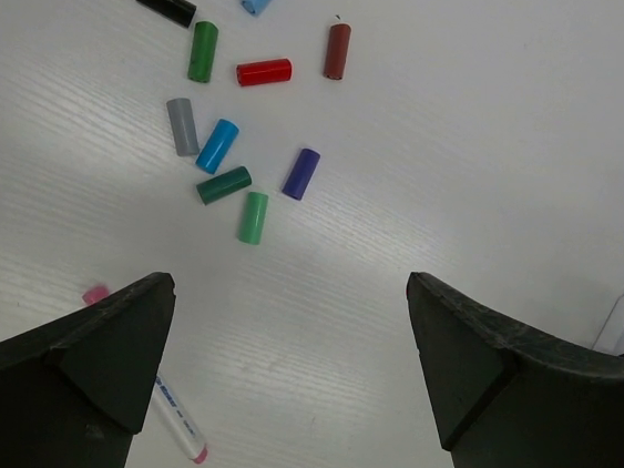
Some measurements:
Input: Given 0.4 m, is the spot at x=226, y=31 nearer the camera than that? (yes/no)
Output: yes
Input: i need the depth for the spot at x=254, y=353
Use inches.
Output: 10.7
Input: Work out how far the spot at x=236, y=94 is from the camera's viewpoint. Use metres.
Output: 0.249
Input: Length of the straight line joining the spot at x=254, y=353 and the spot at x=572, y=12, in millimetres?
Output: 333
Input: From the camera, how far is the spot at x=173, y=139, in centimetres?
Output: 24.1
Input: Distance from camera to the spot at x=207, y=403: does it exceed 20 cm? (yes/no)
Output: yes
